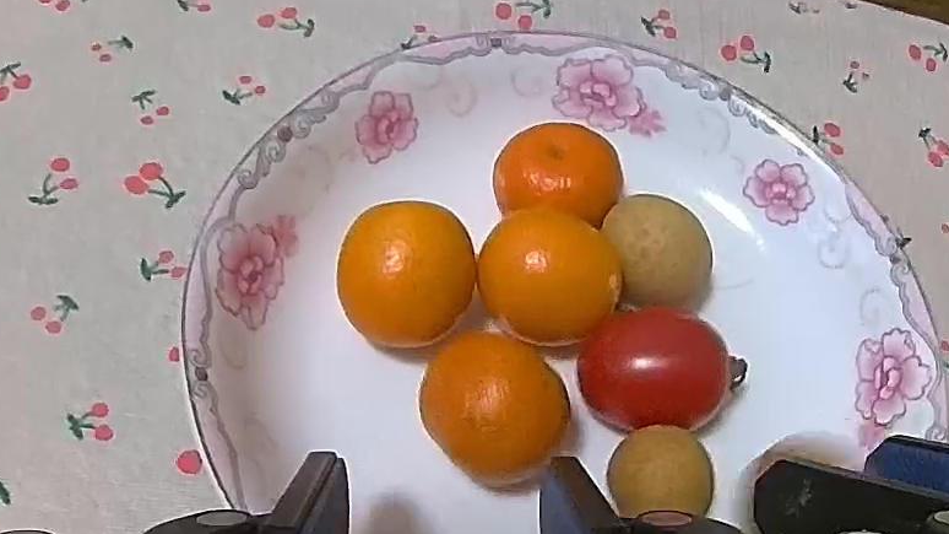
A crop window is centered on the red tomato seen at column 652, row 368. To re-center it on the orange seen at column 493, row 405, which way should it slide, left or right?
left
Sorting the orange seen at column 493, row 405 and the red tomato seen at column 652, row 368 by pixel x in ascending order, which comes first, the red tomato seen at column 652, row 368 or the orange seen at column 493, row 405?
the orange
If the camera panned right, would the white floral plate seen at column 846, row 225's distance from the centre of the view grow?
no
